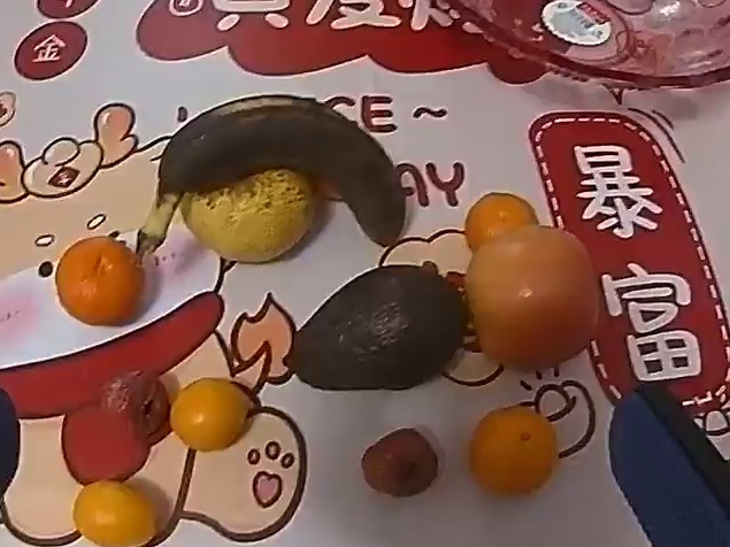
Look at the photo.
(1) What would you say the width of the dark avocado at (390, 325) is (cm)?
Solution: 7.4 centimeters or so.
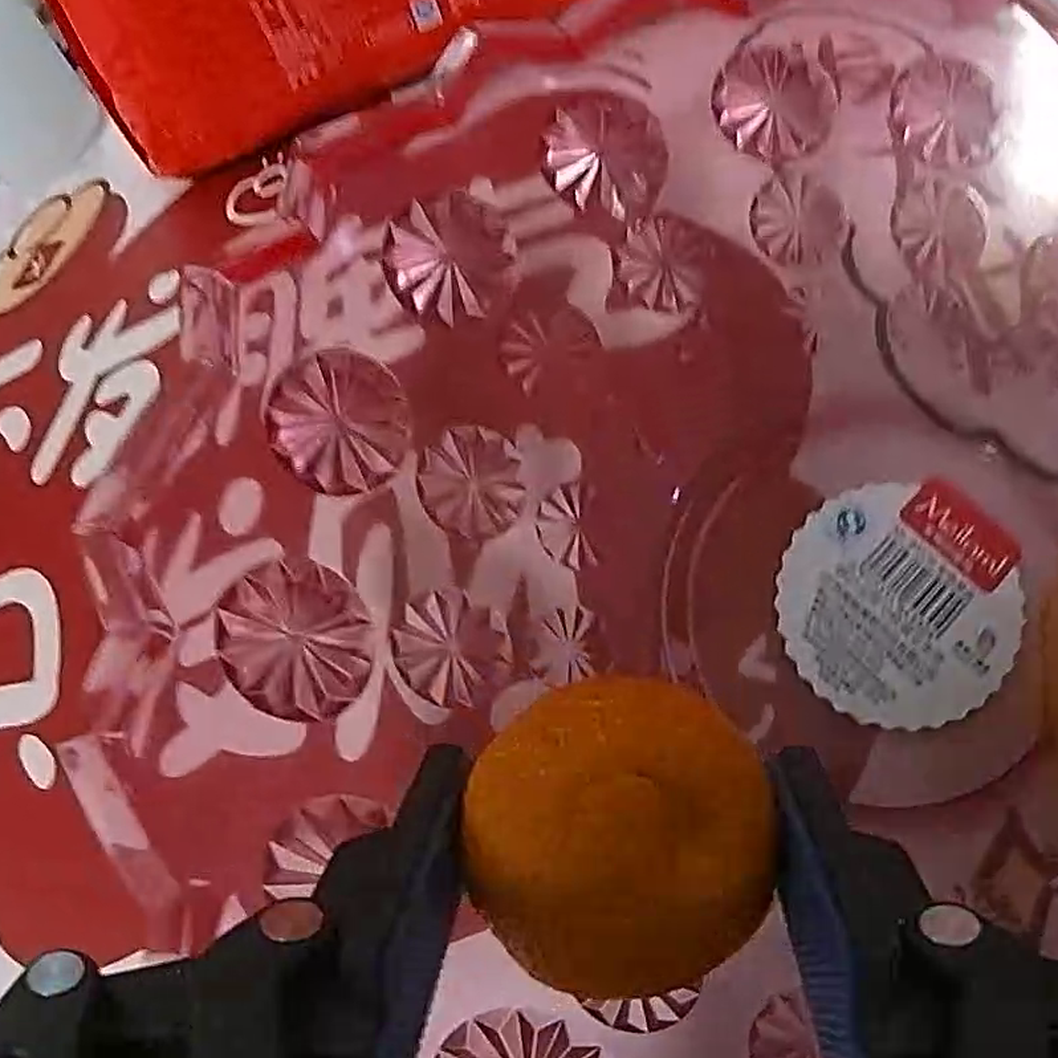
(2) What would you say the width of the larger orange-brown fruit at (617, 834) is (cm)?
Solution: 3.8 centimeters or so.
